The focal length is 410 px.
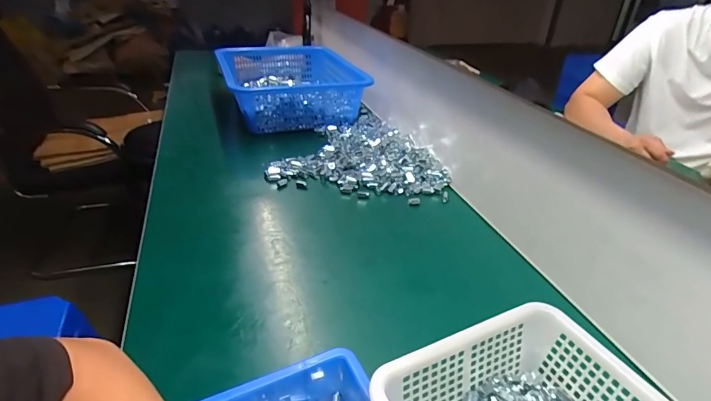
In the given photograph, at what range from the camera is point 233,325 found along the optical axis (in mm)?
502

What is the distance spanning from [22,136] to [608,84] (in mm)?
1744

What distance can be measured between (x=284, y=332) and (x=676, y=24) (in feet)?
3.677

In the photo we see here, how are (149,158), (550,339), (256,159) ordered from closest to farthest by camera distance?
(550,339)
(256,159)
(149,158)

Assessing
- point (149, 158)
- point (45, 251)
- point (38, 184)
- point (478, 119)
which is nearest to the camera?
point (478, 119)

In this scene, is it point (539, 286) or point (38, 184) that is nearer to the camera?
point (539, 286)

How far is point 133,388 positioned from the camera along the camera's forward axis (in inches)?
11.80

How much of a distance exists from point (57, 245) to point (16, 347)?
64.17 inches

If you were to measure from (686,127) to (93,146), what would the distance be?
1790 millimetres

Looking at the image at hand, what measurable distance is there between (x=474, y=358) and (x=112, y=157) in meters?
1.457

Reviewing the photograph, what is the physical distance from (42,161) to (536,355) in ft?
5.490

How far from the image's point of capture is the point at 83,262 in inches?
62.34

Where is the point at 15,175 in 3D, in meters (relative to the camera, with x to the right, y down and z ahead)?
(-1.151, -0.084, 1.374)

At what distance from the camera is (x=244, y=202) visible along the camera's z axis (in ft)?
2.471

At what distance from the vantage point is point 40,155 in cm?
144.3

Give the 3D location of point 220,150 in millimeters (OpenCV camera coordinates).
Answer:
(-314, -115, 945)

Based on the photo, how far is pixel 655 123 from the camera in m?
1.081

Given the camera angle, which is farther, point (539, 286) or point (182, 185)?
point (182, 185)

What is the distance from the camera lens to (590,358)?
401mm

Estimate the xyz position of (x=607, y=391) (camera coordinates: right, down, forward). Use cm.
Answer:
(24.0, 18.1, 38.6)

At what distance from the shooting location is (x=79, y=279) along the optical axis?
1.576m

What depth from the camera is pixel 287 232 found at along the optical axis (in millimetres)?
669
